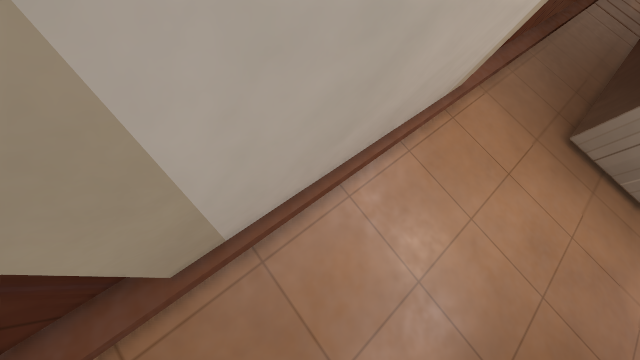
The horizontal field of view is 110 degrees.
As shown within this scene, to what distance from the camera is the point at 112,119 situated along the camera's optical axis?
0.15 meters

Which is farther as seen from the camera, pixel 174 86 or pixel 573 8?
pixel 573 8

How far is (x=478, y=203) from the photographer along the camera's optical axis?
1044 mm

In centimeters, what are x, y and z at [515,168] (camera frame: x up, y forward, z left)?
(6.0, 119.5, -102.4)

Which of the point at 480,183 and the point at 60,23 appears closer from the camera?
the point at 60,23

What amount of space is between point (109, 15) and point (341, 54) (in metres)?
0.21

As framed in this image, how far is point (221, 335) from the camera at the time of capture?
641 mm

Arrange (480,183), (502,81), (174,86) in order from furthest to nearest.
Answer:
1. (502,81)
2. (480,183)
3. (174,86)

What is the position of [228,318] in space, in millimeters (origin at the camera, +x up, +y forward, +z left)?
(-401, 660, 265)

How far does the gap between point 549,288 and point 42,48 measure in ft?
4.83

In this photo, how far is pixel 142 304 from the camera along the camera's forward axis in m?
0.53

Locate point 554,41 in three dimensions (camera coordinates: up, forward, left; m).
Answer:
(1.170, 1.927, -1.980)

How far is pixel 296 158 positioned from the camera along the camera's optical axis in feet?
1.48

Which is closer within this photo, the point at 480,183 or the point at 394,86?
the point at 394,86

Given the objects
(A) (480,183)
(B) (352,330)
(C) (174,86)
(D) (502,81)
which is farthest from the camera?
(D) (502,81)

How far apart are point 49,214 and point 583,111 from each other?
253.1cm

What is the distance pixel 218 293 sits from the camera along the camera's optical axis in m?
0.68

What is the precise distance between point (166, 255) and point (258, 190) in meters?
0.20

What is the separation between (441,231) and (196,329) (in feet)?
3.02

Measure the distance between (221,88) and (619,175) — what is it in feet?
6.86

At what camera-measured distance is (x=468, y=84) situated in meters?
1.19

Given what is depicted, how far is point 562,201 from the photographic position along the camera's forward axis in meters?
1.18

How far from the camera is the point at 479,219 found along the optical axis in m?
1.01
